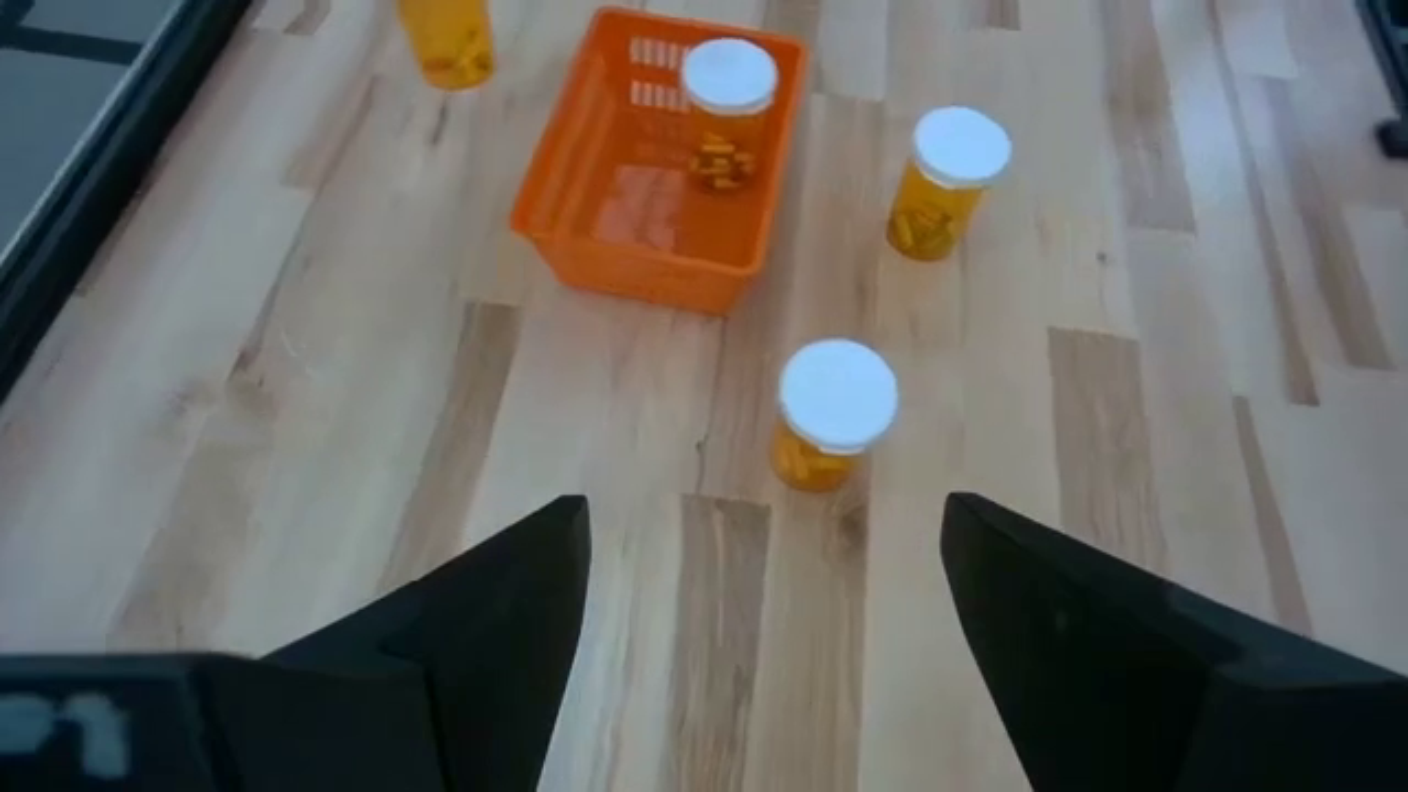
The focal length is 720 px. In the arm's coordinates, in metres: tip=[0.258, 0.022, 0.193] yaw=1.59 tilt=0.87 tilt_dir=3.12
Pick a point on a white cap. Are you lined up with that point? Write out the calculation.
White cap: pixel (839, 392)
Spot straight below the gripper: (714, 698)
Offset right in the image ≈ 0.045 m
Offset up in the image ≈ 0.099 m
Image right, in the arm's axes = (cos(yaw), sin(yaw)) = (cos(1.59), sin(1.59)) = (-0.019, 1.000)
Image up, in the arm's axes = (-sin(yaw), cos(yaw)) = (-1.000, -0.019)
Move = offset right * image right + offset up * image up = 0.045 * (-0.019, 1.000) + 0.099 * (-1.000, -0.019) = (-0.100, 0.043) m
Goal = tip + move = (0.258, 0.022) + (-0.100, 0.043) = (0.158, 0.065) m
Distance to move = sqrt((-0.100)^2 + 0.043^2) = 0.109 m
Lined up (within 0.02 m)? 0.109 >= 0.02, so no
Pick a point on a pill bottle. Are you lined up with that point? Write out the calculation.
Pill bottle: pixel (960, 157)
Spot straight below the gripper: (714, 698)
Offset right in the image ≈ 0.110 m
Offset up in the image ≈ 0.220 m
Image right, in the arm's axes = (cos(yaw), sin(yaw)) = (cos(1.59), sin(1.59)) = (-0.019, 1.000)
Image up, in the arm's axes = (-sin(yaw), cos(yaw)) = (-1.000, -0.019)
Move = offset right * image right + offset up * image up = 0.110 * (-0.019, 1.000) + 0.220 * (-1.000, -0.019) = (-0.222, 0.106) m
Goal = tip + move = (0.258, 0.022) + (-0.222, 0.106) = (0.036, 0.128) m
Distance to move = sqrt((-0.222)^2 + 0.106^2) = 0.246 m
Lined up (within 0.02 m)? 0.246 >= 0.02, so no
